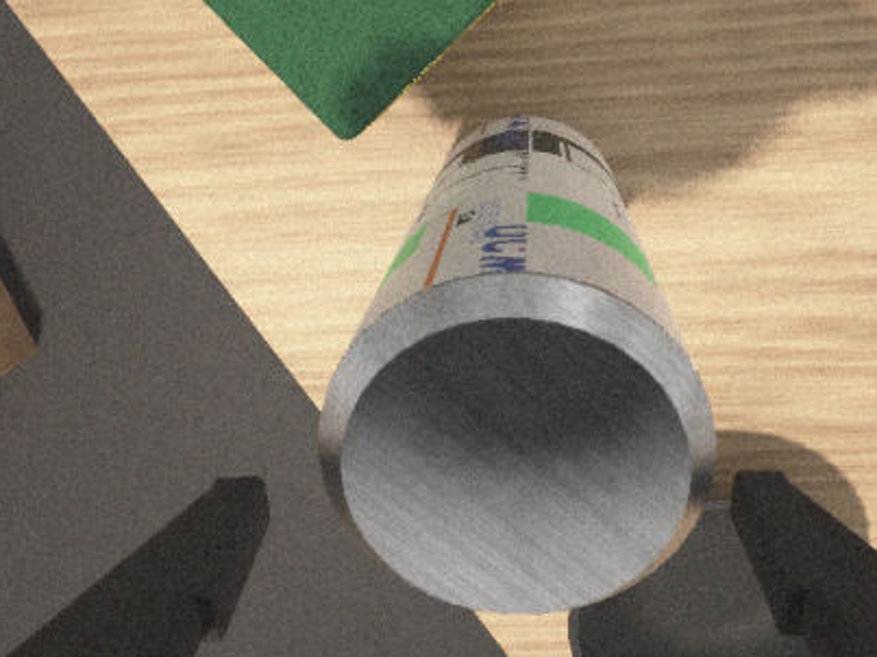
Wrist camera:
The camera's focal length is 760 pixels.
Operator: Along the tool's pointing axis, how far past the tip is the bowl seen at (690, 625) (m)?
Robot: Roughly 0.111 m.
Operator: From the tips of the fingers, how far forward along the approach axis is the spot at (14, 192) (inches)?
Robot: Close to 5.2 in.
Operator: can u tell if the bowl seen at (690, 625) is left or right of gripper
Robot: right
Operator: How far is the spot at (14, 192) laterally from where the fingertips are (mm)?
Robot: 145 mm to the left or so.
